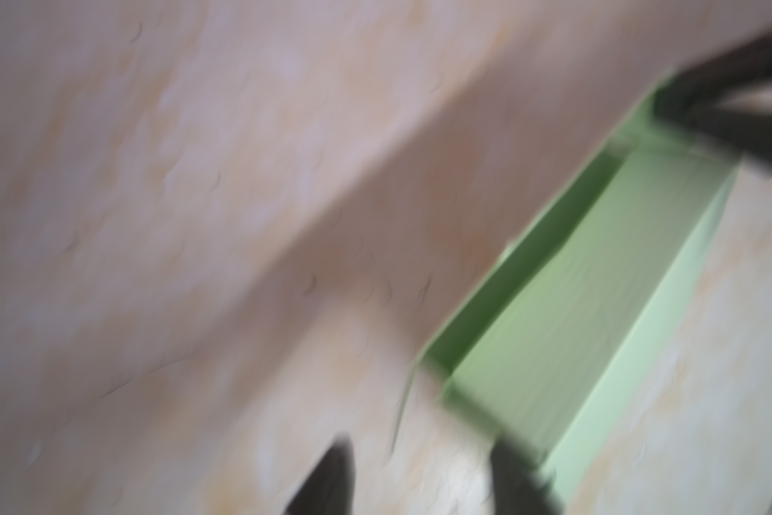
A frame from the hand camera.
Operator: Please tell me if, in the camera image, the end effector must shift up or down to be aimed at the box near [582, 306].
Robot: up
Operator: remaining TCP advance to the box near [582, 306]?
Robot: about 4.3 centimeters
